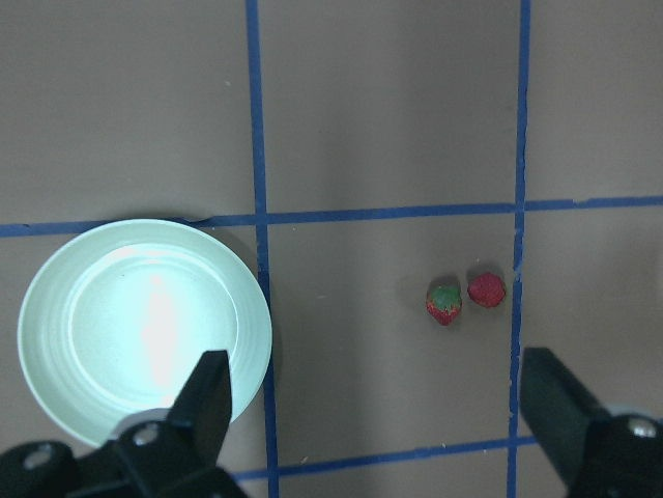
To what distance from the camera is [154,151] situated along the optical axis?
0.399 m

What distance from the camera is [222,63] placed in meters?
0.398

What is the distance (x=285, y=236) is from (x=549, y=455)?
32.2 cm

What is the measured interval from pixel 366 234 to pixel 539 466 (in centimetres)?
30.2

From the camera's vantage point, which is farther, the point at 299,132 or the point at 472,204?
the point at 472,204

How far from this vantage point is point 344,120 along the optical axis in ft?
1.373

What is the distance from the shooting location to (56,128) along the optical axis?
38.5 cm

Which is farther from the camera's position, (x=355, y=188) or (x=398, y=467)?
(x=398, y=467)

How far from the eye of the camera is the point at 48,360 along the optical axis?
39.3 centimetres

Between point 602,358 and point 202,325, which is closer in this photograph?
point 202,325

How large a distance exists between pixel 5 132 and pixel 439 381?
43.0 centimetres

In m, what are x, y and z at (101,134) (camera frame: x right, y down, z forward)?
(-0.193, -0.091, 0.391)

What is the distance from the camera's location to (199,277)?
410 mm

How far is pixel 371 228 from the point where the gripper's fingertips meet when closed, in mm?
282

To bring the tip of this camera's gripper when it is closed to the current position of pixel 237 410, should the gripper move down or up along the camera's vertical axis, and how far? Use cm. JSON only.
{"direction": "down", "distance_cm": 10.2}

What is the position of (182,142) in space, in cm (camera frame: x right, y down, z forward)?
(-13.0, -8.7, 40.1)

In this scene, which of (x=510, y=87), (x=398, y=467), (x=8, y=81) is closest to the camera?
(x=8, y=81)

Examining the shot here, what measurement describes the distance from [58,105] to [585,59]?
0.458 meters

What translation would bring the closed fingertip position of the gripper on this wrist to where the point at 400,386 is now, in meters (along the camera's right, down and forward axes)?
(0.046, 0.093, 0.301)

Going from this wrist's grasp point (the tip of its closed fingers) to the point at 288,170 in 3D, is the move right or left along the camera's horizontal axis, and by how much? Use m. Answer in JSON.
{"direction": "left", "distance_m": 0.056}

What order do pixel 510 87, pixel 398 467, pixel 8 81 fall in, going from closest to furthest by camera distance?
pixel 8 81
pixel 510 87
pixel 398 467

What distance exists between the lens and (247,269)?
39.5cm

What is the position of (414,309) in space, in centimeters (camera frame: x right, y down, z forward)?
(7.0, 5.8, 45.2)

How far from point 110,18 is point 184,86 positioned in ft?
0.247

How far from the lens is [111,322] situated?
0.405m

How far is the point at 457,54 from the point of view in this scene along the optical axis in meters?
0.425

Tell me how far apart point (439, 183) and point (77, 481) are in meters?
0.386
